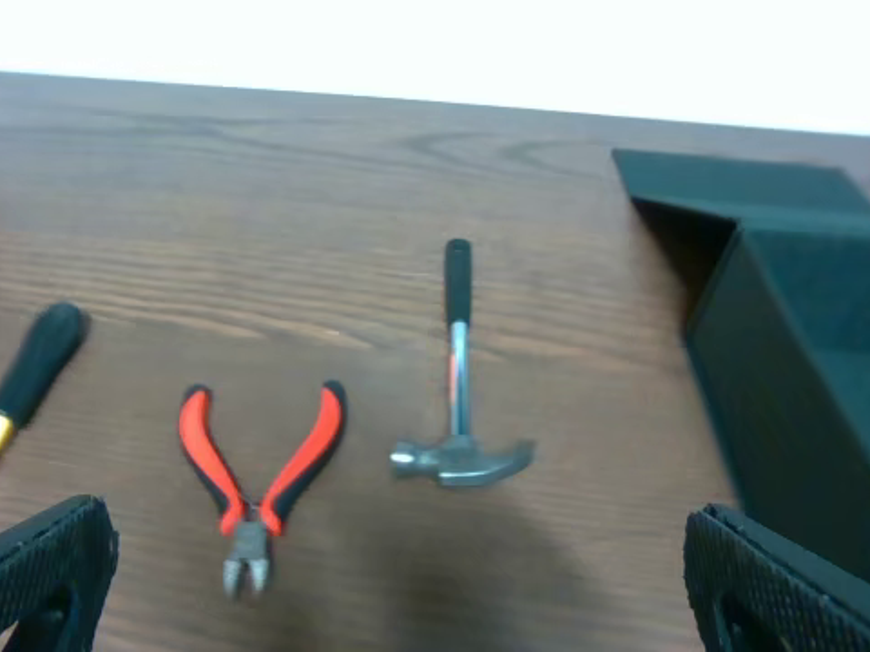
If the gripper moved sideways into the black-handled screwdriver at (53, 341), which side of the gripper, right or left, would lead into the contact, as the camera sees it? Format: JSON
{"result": "left"}
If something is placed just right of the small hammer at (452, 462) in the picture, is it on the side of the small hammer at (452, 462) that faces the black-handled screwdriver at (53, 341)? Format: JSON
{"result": "no"}
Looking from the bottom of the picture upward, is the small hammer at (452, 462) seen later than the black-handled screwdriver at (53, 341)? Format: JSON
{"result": "no"}
